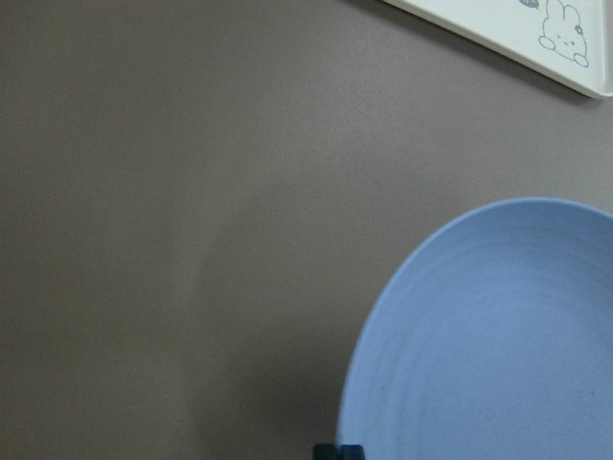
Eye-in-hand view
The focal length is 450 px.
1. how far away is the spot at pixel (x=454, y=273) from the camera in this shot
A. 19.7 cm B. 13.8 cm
A
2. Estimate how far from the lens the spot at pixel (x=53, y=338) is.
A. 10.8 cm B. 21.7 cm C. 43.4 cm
B
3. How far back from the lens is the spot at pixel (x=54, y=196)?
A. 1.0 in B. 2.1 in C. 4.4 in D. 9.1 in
D
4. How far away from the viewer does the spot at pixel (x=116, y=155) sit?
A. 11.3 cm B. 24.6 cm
B
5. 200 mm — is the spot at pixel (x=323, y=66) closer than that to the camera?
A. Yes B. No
B
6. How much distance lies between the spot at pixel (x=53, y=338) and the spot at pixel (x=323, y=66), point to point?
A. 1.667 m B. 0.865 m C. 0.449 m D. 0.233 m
D
